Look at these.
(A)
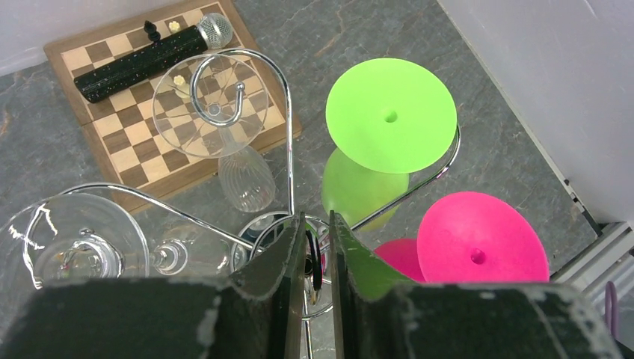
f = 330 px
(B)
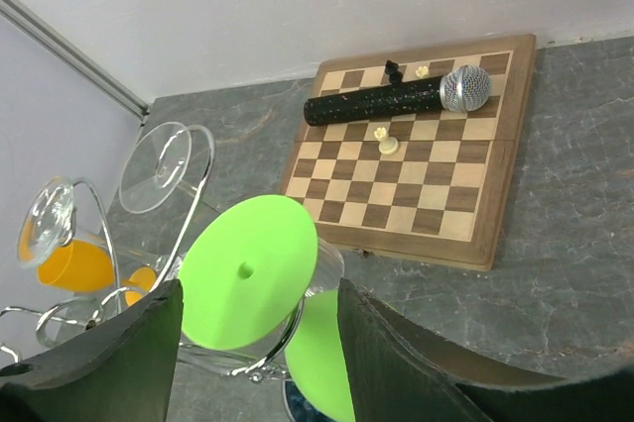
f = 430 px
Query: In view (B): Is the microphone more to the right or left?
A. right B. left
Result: A. right
